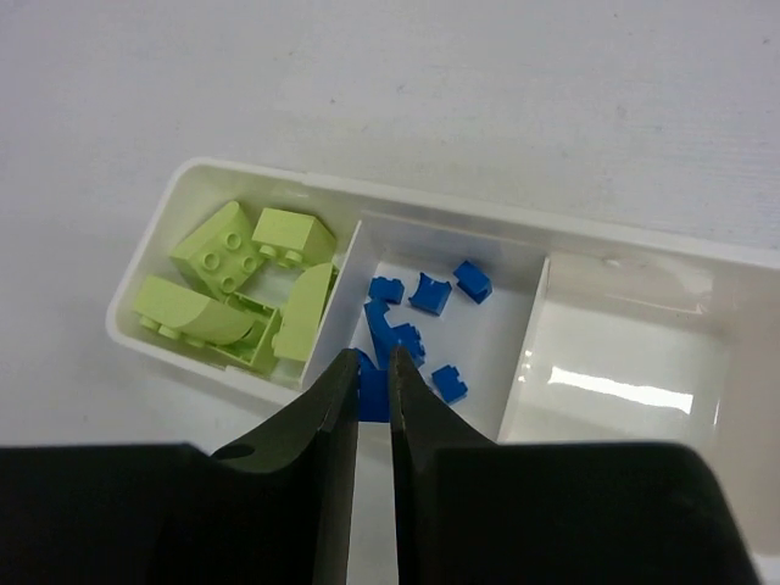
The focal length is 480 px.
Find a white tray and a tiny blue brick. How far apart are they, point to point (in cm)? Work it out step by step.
White tray: at (613, 334), depth ≈ 21.6 cm
Tiny blue brick: at (472, 280), depth ≈ 22.4 cm
Difference in the image plane ≈ 6.7 cm
Depth difference = 22.4 - 21.6 = 0.8 cm
Straight-line distance = √(difference in the image plane² + depth difference²) = √(6.7² + 0.8²) = 6.7 cm
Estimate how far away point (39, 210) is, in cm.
35.1
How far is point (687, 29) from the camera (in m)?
0.26
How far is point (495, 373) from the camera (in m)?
0.22
